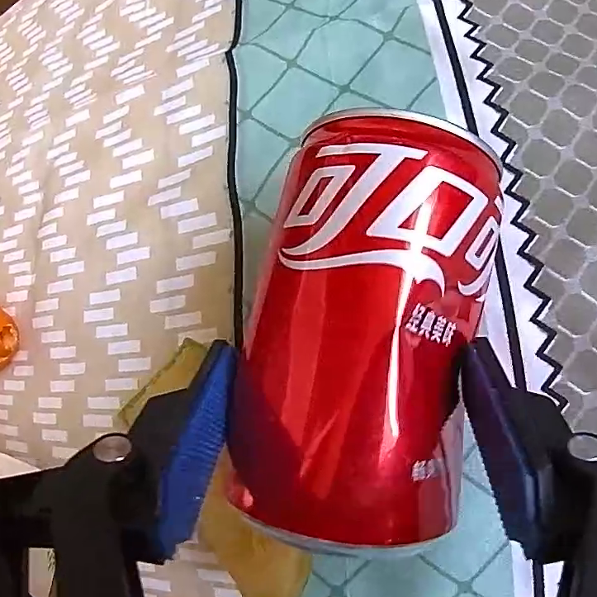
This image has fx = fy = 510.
grip width for the red can:
4.6 centimetres.
farther item, the red can vs the yellow-green peel:
The yellow-green peel.
